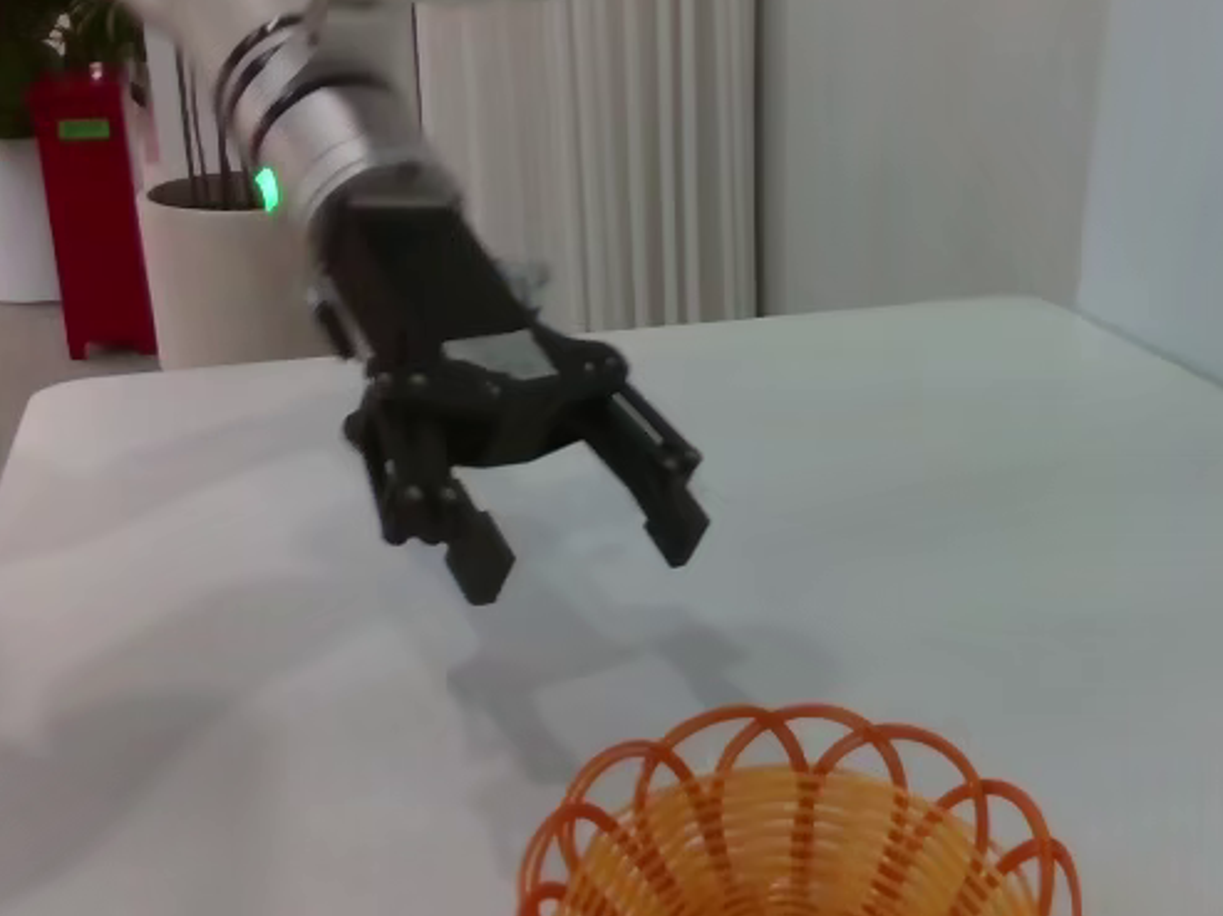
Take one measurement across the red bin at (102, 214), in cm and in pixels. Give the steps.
True span ≈ 53.3 cm
Edges: (76, 70), (106, 351)
Apparent span = √((106 − 76)² + (351 − 70)²) = 283 px
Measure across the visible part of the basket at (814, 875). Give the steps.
True span ≈ 12.4 cm
Edges: (527, 850), (1067, 850)
Apparent span = 1067 − 527 = 540 px
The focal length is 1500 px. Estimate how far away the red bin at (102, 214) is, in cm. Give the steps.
Distance from the camera = focal length × true span / apparent span = 1500 × 53.3 / 283 = 282.5 cm
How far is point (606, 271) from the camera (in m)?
1.584
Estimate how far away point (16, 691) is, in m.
0.514
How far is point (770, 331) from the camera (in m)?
0.922
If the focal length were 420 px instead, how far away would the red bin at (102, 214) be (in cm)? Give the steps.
Distance from the camera = focal length × true span / apparent span = 420 × 53.3 / 283 = 79.1 cm
